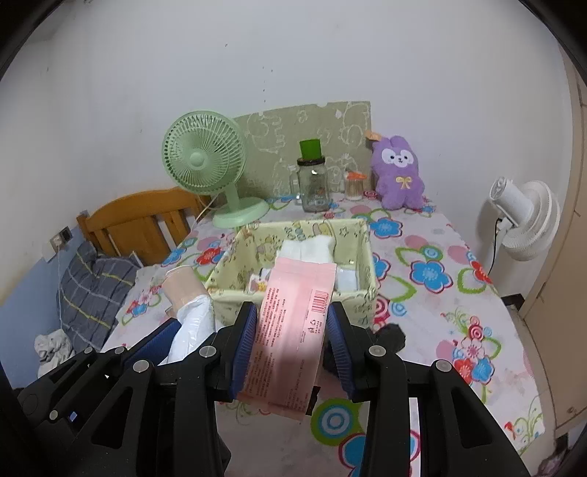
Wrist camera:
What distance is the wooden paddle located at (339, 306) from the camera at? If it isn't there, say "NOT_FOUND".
NOT_FOUND

Guess how far the point at (151, 243) is from the lens.
about 0.880 m

I need to know which is nearer the camera, the point at (286, 425) or the point at (463, 158).
the point at (286, 425)

Would you say the barcode located at (319, 301) sits under 0.3 m away from the camera? If it isn't there, say "NOT_FOUND".
yes

Find the basket. Give the pixel, then the depth in metres. If it isn't there, say "NOT_FOUND".
(367, 257), 0.254 m

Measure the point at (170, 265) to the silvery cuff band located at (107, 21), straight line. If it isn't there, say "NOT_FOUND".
NOT_FOUND

